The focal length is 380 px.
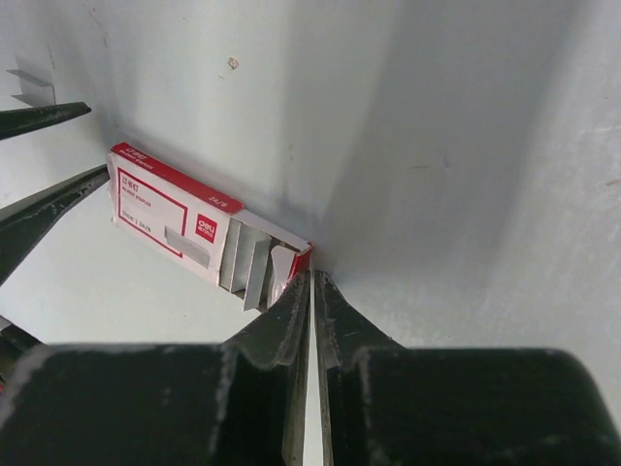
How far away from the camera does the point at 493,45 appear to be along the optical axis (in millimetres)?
93

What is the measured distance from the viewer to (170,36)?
13.6 cm

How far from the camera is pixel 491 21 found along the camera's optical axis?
0.299ft

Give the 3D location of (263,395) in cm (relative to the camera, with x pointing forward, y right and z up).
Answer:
(4.3, -0.6, -1.8)

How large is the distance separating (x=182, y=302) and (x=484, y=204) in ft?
0.510

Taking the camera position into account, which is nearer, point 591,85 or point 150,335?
point 591,85

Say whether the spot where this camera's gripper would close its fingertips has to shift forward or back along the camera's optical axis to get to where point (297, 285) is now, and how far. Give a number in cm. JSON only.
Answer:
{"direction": "back", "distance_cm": 2.9}

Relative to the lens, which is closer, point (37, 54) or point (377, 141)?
point (377, 141)

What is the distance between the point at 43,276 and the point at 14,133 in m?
0.172

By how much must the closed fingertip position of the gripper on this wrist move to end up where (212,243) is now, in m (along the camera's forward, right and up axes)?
(0.003, -0.040, 0.014)

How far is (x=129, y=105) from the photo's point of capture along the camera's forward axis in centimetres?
15.9

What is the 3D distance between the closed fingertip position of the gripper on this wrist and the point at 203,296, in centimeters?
6.9

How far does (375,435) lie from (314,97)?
0.108 meters

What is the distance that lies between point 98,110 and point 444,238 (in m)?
0.158

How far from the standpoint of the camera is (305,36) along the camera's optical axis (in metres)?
0.114

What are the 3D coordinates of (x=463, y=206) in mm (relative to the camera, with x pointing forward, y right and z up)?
(112, 44, 9)

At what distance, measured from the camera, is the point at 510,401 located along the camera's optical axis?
0.102 feet

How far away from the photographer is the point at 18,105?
0.645ft

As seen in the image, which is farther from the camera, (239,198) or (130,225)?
(130,225)

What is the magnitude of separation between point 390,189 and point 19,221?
0.418 ft

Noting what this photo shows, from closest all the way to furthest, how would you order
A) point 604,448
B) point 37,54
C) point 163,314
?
point 604,448 < point 37,54 < point 163,314

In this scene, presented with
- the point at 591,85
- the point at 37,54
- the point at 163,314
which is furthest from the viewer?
the point at 163,314

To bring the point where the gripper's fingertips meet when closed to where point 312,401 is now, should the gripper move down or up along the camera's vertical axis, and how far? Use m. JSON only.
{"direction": "down", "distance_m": 0.029}

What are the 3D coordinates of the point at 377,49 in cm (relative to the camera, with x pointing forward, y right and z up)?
(10.6, 1.8, 5.2)

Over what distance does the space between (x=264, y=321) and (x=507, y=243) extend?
0.240ft

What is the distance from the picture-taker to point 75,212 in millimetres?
214

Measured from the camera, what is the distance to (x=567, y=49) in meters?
0.087
